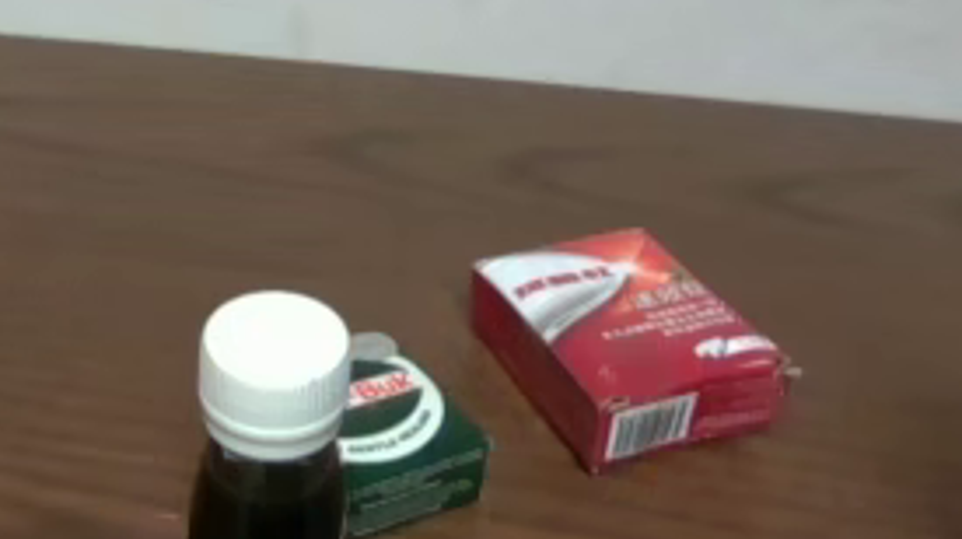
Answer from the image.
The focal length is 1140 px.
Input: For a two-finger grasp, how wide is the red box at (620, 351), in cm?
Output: Approximately 8.5 centimeters
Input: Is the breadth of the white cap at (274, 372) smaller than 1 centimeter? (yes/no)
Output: No
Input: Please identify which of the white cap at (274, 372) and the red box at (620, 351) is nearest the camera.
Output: The white cap
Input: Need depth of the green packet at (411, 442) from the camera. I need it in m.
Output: Approximately 0.323 meters
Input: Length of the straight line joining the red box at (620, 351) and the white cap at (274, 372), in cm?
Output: Approximately 17.8 centimeters
